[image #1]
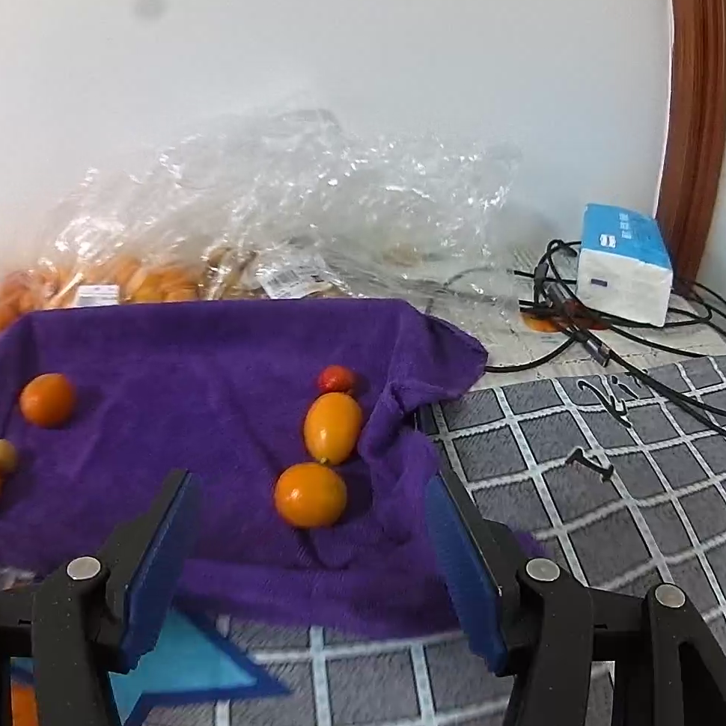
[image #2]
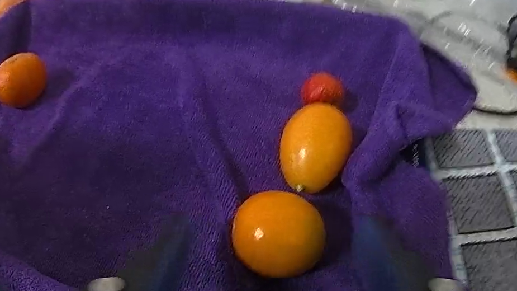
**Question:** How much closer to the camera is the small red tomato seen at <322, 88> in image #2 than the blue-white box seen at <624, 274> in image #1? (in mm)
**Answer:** 138 millimeters

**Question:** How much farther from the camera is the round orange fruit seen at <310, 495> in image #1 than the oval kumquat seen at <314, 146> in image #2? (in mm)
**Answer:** 63 millimeters

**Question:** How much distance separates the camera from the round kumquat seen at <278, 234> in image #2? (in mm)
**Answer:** ~112 millimeters

